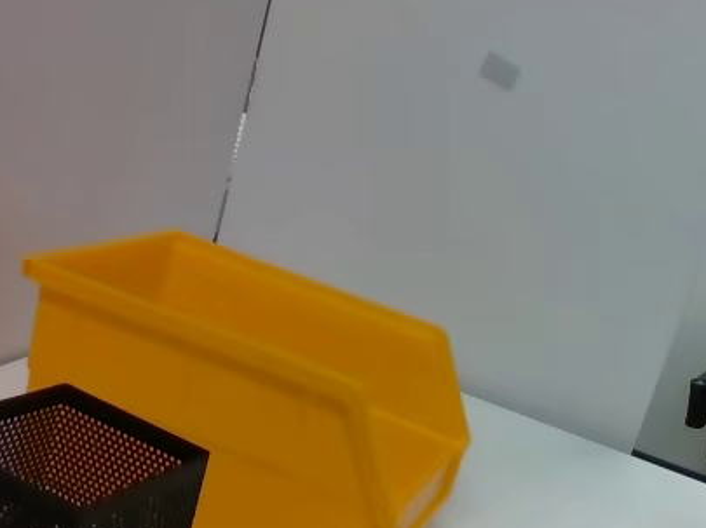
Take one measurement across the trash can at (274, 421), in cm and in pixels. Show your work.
Actual span ~ 24.3 cm
Opposite edges: (31, 333), (452, 486)
Span in the image = sqrt((452 - 31)**2 + (486 - 333)**2) = 448 px
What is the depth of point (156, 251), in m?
0.639
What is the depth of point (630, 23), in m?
0.836
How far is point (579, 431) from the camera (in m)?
0.920
